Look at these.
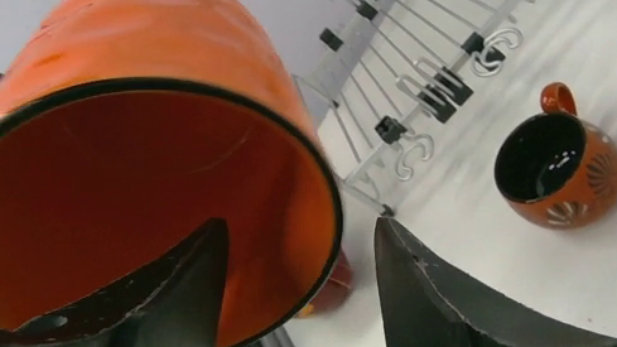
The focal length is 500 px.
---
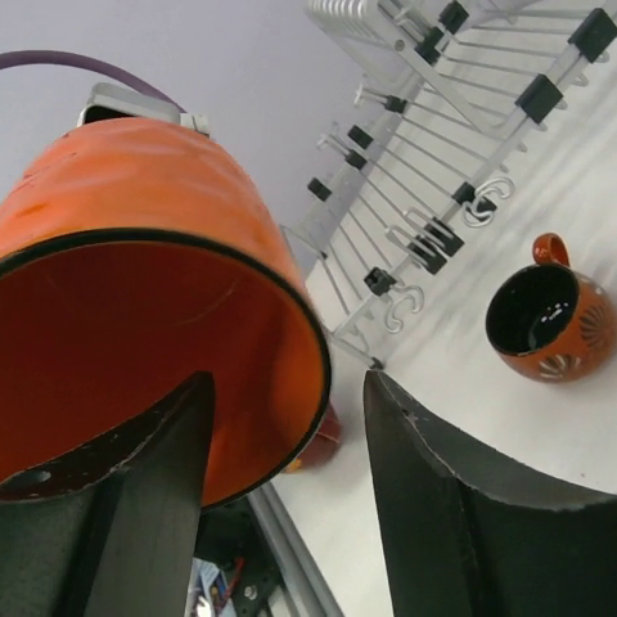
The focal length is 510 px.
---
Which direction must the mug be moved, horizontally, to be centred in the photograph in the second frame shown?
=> Left.
